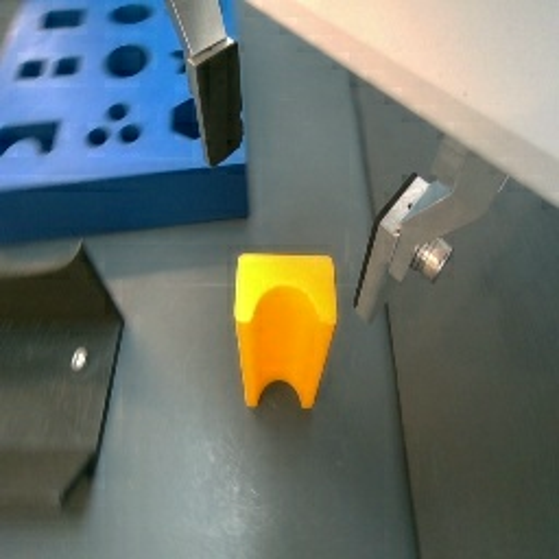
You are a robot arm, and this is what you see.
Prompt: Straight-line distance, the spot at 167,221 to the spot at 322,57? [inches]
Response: 10.0 inches

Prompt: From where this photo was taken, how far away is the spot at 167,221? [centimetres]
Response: 30.2 centimetres

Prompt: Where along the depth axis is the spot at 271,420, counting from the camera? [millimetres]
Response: 237 millimetres

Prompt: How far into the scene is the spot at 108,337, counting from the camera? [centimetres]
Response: 25.4 centimetres

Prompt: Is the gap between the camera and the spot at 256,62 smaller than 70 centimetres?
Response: yes

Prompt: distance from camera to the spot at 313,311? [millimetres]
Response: 163 millimetres

